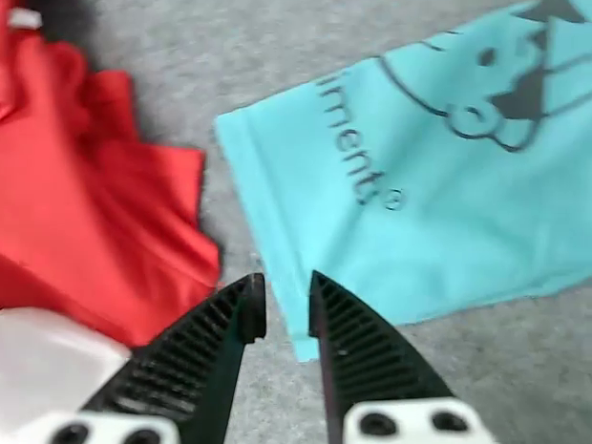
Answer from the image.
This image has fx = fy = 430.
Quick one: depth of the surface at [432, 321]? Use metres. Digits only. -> 0.234
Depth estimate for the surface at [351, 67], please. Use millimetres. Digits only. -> 235
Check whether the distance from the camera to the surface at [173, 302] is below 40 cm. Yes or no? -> Yes
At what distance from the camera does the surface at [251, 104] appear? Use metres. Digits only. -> 0.247
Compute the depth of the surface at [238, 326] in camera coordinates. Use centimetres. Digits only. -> 11.3
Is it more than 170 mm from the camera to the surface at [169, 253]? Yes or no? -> Yes
